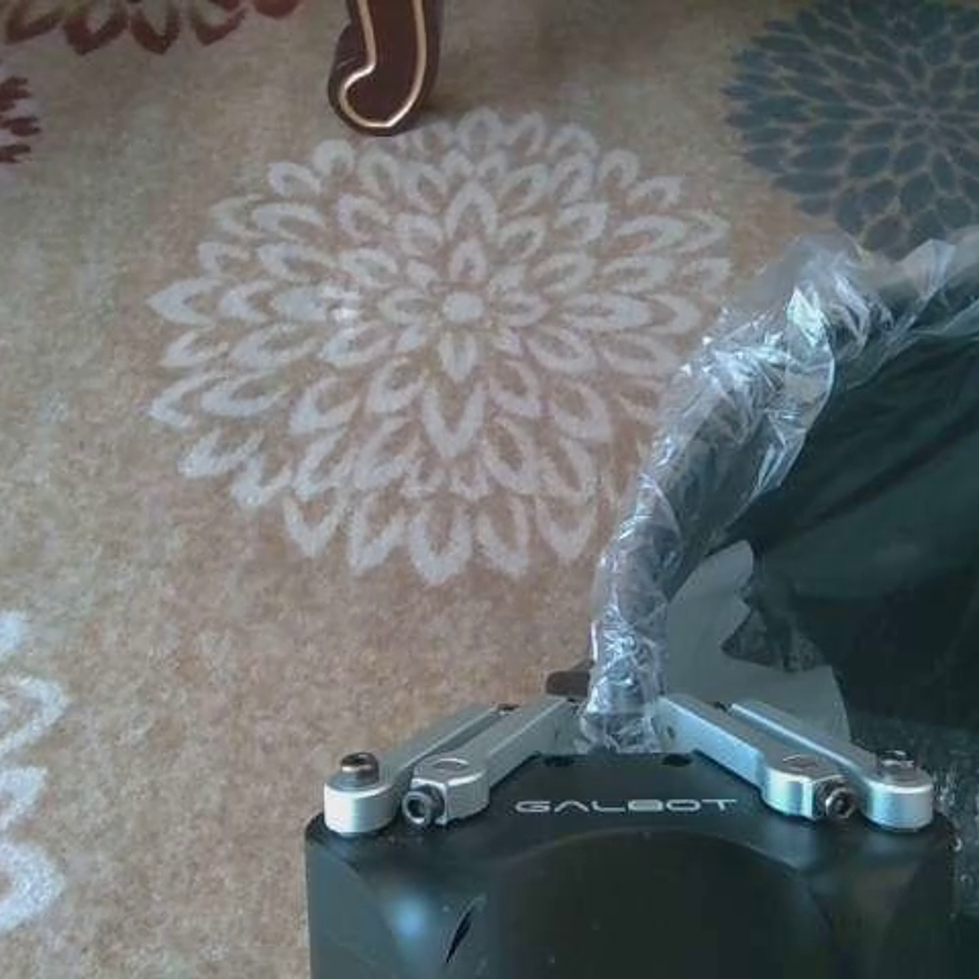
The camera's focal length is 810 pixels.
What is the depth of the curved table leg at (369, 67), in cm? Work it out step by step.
Actual size ≈ 8.4 cm
Edges: (333, 67), (435, 67)
Size in pixels = 435 - 333 = 102 px
Distance from the camera = focal length × actual size / size in pixels = 810 × 8.4 / 102 = 66.7 cm
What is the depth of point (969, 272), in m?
0.17
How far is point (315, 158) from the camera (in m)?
0.67
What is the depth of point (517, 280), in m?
0.62
